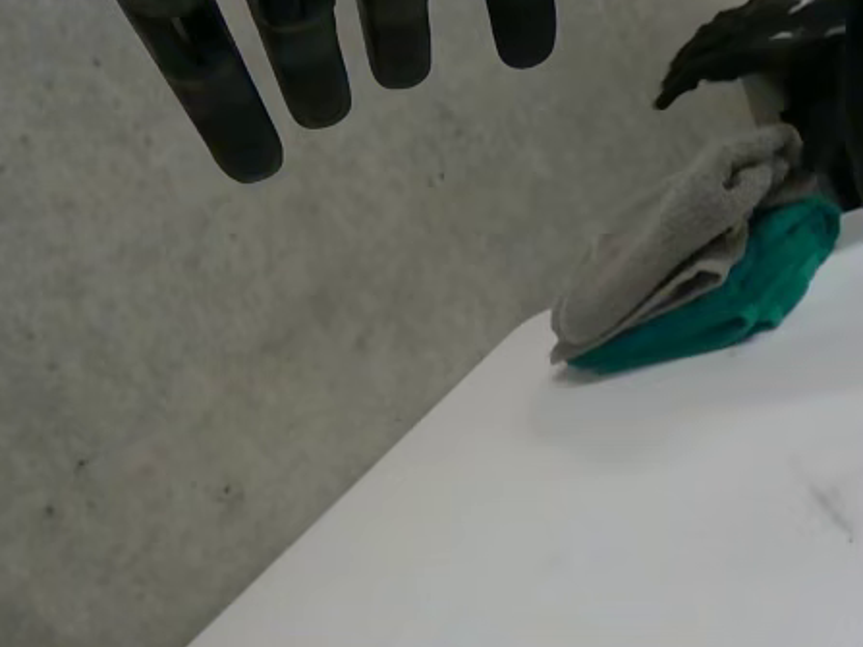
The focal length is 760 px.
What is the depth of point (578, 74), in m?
1.180
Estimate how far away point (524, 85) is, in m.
1.077
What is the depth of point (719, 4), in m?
1.618
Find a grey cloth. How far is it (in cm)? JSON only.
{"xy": [676, 244], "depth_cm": 53.1}
